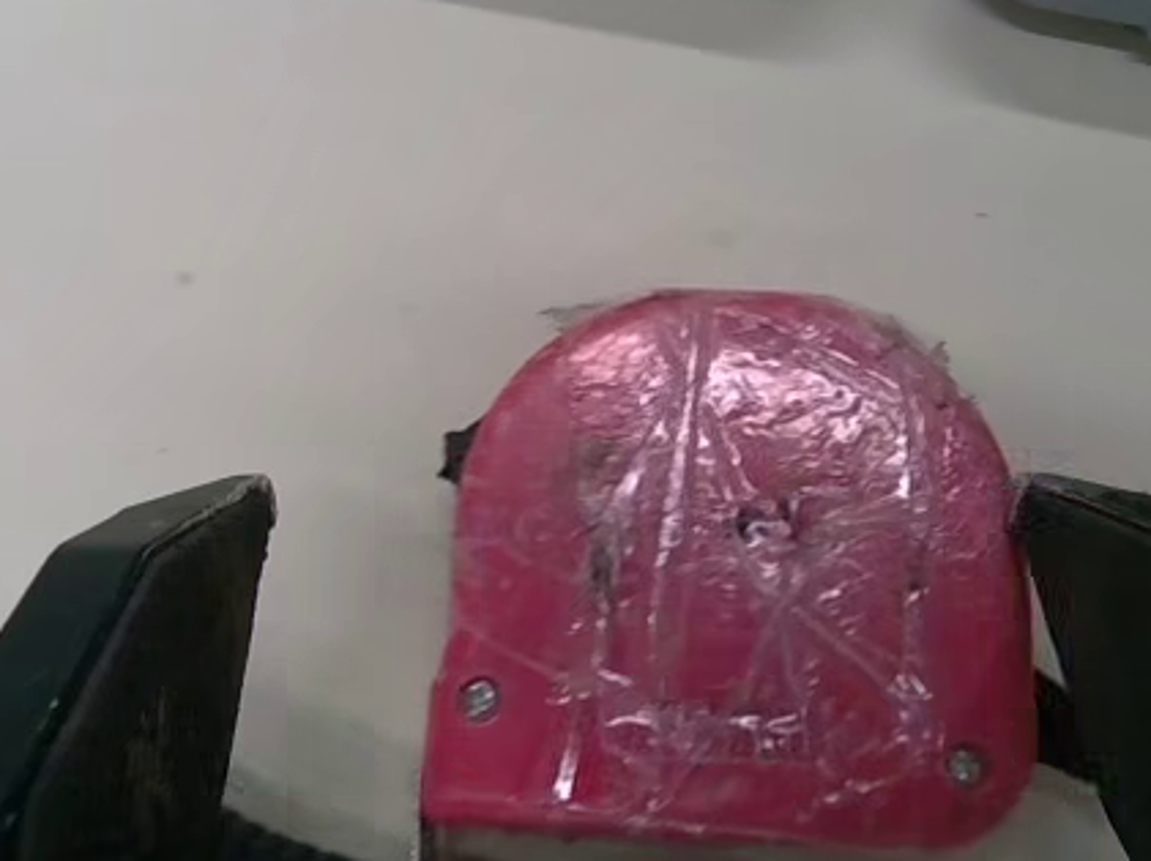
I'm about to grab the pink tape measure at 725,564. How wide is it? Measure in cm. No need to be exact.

~5 centimeters

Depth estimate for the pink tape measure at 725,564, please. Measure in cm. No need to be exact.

~10 centimeters

